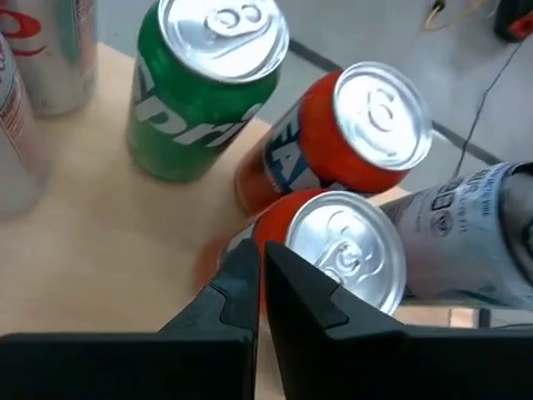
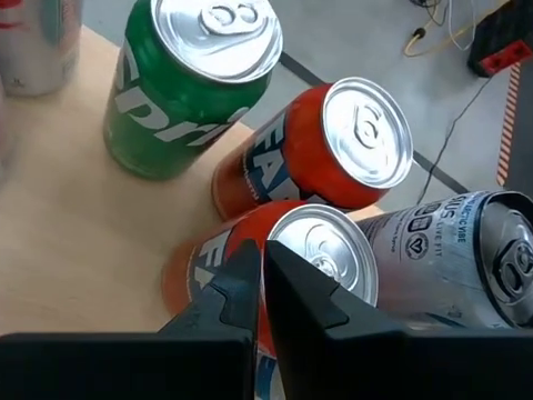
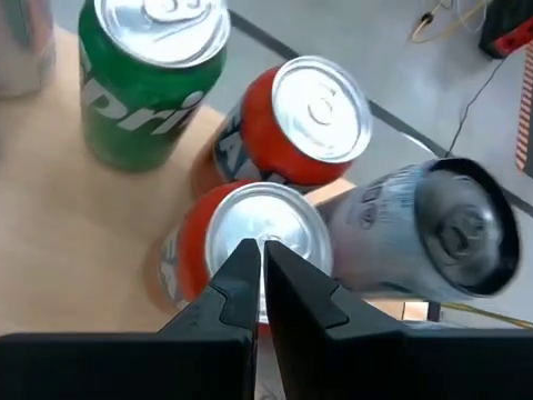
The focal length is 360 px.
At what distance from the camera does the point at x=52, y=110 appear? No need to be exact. 0.23 metres from the camera.
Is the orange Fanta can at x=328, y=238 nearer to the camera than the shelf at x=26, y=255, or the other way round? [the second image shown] The orange Fanta can.
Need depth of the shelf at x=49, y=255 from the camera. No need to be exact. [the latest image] About 0.21 metres.
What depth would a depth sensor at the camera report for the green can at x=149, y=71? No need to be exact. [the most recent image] About 0.14 metres.
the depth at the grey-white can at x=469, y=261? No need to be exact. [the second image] Roughly 0.13 metres from the viewpoint.
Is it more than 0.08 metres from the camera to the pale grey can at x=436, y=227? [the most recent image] Yep
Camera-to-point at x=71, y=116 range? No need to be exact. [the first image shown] Estimated at 0.23 metres.
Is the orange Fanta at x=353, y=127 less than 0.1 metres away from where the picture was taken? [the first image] Nope
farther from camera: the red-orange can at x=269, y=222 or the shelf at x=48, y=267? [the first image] The shelf is farther.
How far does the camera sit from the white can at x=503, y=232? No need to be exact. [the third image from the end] I'd say 0.13 metres.
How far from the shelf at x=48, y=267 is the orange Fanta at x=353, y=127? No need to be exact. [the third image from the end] Approximately 0.18 metres.
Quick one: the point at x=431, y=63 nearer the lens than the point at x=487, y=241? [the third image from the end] Nope
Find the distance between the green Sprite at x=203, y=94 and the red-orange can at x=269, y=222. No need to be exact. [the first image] ~0.06 metres
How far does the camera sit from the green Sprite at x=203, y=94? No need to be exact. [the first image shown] It's roughly 0.14 metres from the lens.
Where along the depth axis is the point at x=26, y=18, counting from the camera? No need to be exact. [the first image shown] Around 0.14 metres.
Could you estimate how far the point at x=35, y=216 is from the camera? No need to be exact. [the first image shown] About 0.20 metres.
